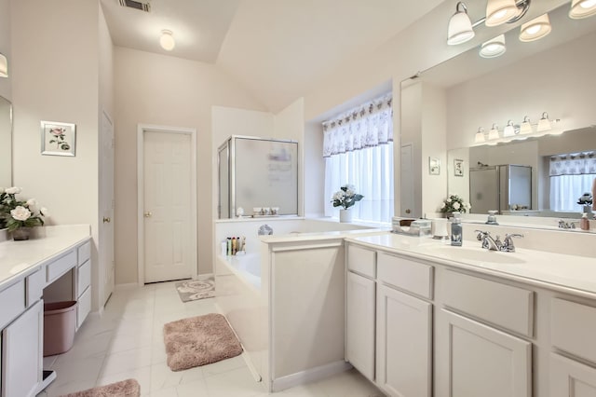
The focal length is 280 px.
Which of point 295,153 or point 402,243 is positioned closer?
point 402,243

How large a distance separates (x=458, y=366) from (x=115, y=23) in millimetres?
4223

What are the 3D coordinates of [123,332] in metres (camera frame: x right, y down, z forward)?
(-1.52, 1.16, 2.42)

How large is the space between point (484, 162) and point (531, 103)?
1.24ft

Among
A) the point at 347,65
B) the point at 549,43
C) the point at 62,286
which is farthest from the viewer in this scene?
the point at 347,65

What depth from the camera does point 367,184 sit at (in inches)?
117

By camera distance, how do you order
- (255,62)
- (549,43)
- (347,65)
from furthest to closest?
(255,62), (347,65), (549,43)

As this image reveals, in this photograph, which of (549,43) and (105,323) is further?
(105,323)

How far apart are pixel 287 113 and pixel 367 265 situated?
2.92 meters

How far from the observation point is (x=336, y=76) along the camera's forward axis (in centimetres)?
292

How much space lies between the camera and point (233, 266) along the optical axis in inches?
92.8

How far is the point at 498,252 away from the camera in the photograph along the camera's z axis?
1.42m

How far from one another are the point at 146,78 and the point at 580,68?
166 inches

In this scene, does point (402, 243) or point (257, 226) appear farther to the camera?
point (257, 226)

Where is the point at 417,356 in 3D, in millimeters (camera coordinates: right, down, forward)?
(561, 740, 1308)

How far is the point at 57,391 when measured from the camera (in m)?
1.65

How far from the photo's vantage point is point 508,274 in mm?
972

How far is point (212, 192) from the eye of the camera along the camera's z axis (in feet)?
13.2

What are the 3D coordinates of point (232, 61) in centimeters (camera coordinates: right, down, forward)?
(-88, -184, 374)

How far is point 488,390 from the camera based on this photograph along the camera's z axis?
1.03 m

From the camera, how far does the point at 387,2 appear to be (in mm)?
2002

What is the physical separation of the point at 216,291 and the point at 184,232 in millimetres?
1368

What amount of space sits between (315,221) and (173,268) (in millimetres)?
2176
